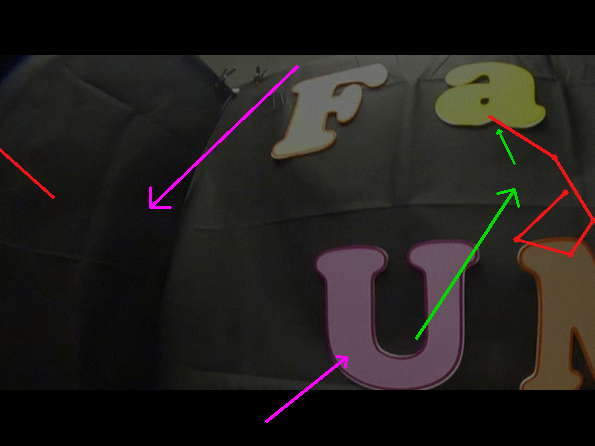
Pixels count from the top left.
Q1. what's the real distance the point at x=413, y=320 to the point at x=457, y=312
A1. 8.2 centimeters

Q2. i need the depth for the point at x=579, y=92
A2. 54.4 centimeters

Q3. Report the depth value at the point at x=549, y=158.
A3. 53.3 centimeters

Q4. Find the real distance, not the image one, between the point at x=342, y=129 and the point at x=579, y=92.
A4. 52.8 centimeters

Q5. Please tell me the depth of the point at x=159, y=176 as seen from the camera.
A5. 89.1 centimeters

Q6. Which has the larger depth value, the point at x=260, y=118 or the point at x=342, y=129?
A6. the point at x=260, y=118

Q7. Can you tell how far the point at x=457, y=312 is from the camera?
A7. 51.6 centimeters

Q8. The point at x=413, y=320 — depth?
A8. 56.5 centimeters

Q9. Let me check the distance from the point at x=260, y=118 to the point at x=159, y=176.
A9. 32.6 centimeters

